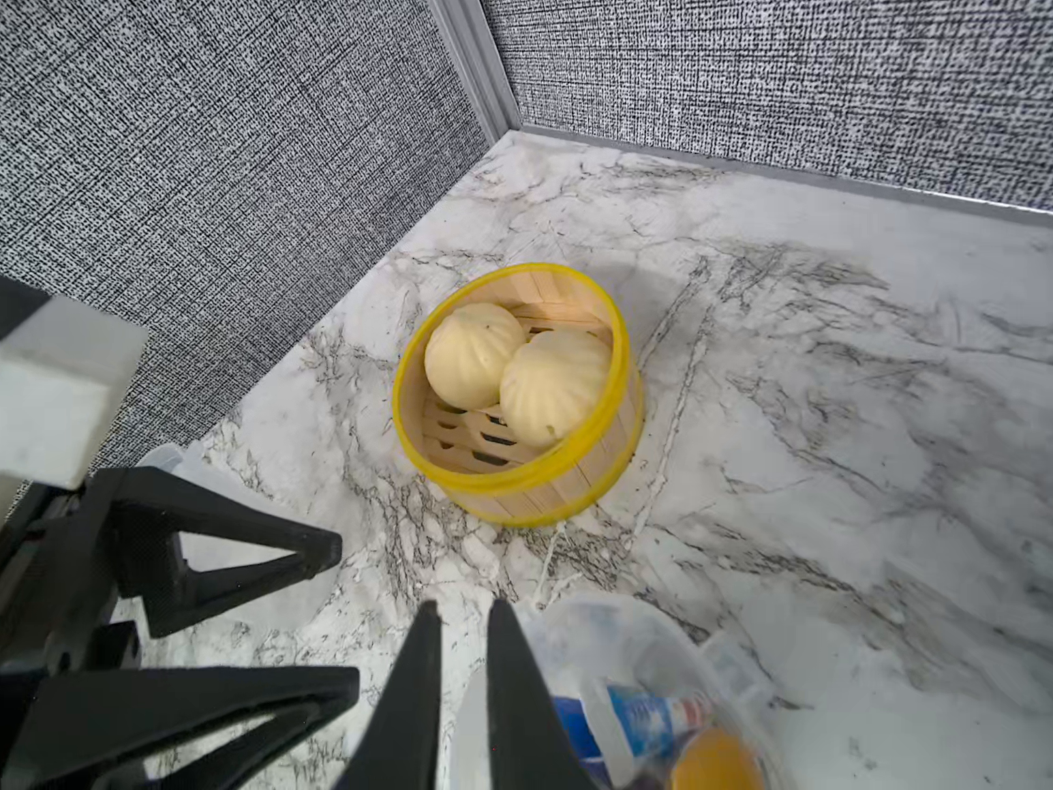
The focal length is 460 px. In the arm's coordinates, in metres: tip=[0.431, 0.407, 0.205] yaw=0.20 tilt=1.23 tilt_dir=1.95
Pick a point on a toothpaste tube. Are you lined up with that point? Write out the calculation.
Toothpaste tube: at (649, 716)
Spot straight below the gripper: (634, 730)
Offset right in the picture: about 0.025 m
Offset up in the picture: about -0.009 m (measured in the arm's xy plane; from this camera angle, the point appears above the landing spot)
Picture right, in the arm's axes = (cos(yaw), sin(yaw)) = (cos(0.20), sin(0.20)) = (0.980, 0.199)
Picture up, in the arm's axes = (-sin(yaw), cos(yaw)) = (-0.199, 0.980)
Move = offset right * picture right + offset up * picture up = 0.025 * (0.980, 0.199) + (-0.009) * (-0.199, 0.980) = (0.026, -0.004) m
Target = tip + move = (0.431, 0.407) + (0.026, -0.004) = (0.457, 0.403) m
Length of the move = sqrt(0.026^2 + (-0.004)^2) = 0.026 m
Lined up (within 0.02 m)? 0.026 >= 0.02, so no
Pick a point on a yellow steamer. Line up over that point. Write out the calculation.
Yellow steamer: at (533, 481)
Spot straight below the gripper: (634, 730)
Offset right in the picture: about -0.021 m
Offset up in the picture: about 0.099 m
Picture right, in the arm's axes = (cos(yaw), sin(yaw)) = (cos(0.20), sin(0.20)) = (0.980, 0.199)
Picture up, in the arm's axes = (-sin(yaw), cos(yaw)) = (-0.199, 0.980)
Move = offset right * picture right + offset up * picture up = -0.021 * (0.980, 0.199) + 0.099 * (-0.199, 0.980) = (-0.040, 0.093) m
Target = tip + move = (0.431, 0.407) + (-0.040, 0.093) = (0.391, 0.500) m
Length of the move = sqrt((-0.040)^2 + 0.093^2) = 0.101 m
Lined up before moving (within 0.02 m)? 0.101 >= 0.02, so no
